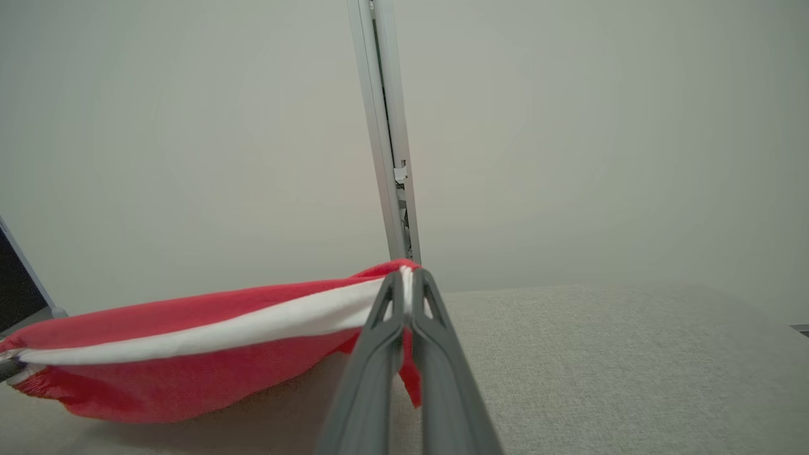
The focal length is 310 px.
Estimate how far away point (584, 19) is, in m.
0.488
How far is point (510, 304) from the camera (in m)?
0.358
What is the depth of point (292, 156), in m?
0.619
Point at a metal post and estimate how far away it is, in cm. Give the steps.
Location: (386, 145)
Edges: (369, 133), (406, 128)
Size in the image = √((406 − 369)² + (133 − 128)²) = 37 px
True size ≈ 7.1 cm
Depth = focal length × true size / size in the image = 310 × 7.1 / 37 = 59.5 cm
